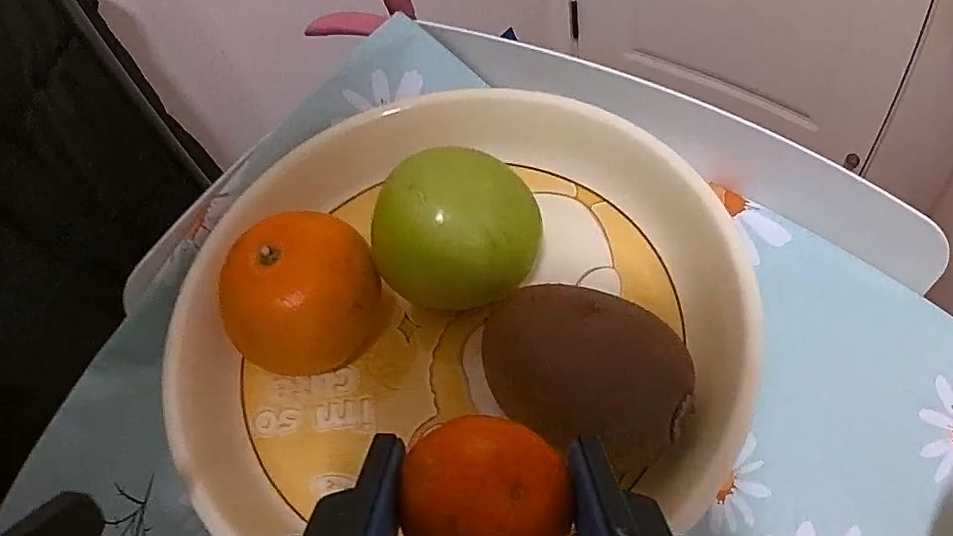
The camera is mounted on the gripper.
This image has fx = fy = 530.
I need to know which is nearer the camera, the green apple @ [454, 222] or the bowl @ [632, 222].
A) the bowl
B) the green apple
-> B
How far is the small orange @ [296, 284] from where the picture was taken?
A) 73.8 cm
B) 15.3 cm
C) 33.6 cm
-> B
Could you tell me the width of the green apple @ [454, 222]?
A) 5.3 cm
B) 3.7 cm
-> A
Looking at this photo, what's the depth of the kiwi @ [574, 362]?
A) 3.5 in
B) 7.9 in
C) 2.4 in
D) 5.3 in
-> D
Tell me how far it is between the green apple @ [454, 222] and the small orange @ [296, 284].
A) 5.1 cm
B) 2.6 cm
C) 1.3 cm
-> A
